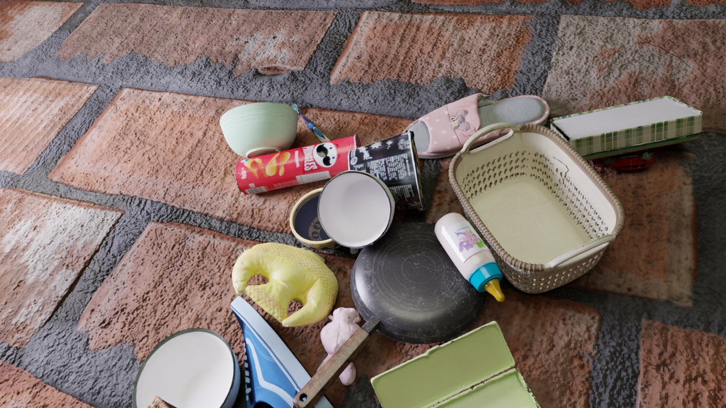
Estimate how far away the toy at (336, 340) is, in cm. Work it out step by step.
Edges: (350, 307), (343, 384)
Physical size across the view ~ 11.3 cm
Size in pixels = sqrt((350 - 343)**2 + (384 - 307)**2) = 77 px
Focal length ~ 520 px
Depth = focal length * physical size / size in pixels = 520 * 11.3 / 77 = 76.3 cm
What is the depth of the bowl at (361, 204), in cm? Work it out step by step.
Edges: (317, 209), (395, 209)
Physical size across the view ~ 11.8 cm
Size in pixels = 395 - 317 = 78 px
Depth = focal length * physical size / size in pixels = 520 * 11.8 / 78 = 78.7 cm
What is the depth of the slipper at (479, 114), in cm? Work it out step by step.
Edges: (415, 144), (543, 99)
Physical size across the view ~ 24.9 cm
Size in pixels = sqrt((543 - 415)**2 + (144 - 99)**2) = 136 px
Depth = focal length * physical size / size in pixels = 520 * 24.9 / 136 = 95.2 cm
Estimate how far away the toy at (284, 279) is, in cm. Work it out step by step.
Edges: (232, 284), (337, 284)
Physical size across the view ~ 16.5 cm
Size in pixels = 337 - 232 = 105 px
Depth = focal length * physical size / size in pixels = 520 * 16.5 / 105 = 81.7 cm
